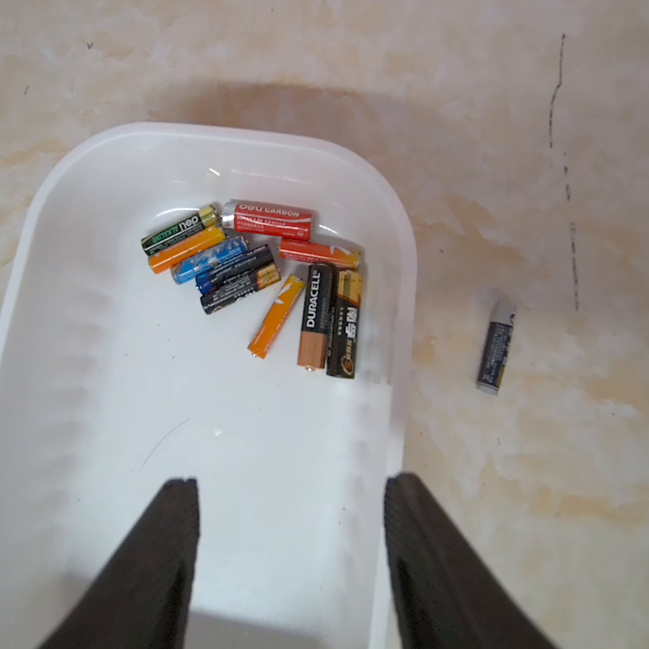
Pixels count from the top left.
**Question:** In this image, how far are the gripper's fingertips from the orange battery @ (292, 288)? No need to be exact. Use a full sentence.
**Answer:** The orange battery @ (292, 288) is located 14 centimetres from the end effector's fingertips.

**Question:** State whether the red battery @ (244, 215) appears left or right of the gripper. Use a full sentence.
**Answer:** The lateral correction needed for the red battery @ (244, 215) is to the left.

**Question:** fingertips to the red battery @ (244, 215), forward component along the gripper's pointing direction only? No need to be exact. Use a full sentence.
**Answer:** Ignoring sideways offset, the red battery @ (244, 215) is ahead of the fingertips along the tool axis by 16 centimetres.

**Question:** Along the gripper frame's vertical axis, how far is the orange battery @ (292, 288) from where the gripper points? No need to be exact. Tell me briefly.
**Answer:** Move the gripper 3 centimetres down.

